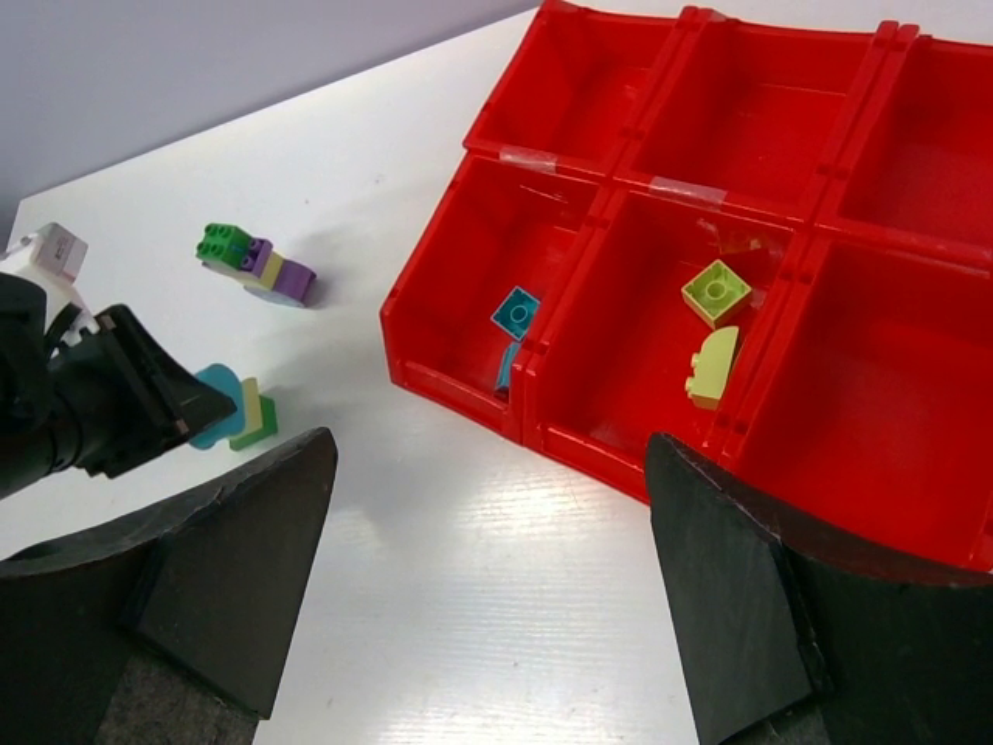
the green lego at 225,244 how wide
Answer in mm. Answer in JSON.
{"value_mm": 37}
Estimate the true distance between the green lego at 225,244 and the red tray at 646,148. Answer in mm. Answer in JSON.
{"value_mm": 327}
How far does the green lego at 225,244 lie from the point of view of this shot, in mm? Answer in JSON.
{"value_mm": 478}
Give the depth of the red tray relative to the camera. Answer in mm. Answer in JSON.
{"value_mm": 380}
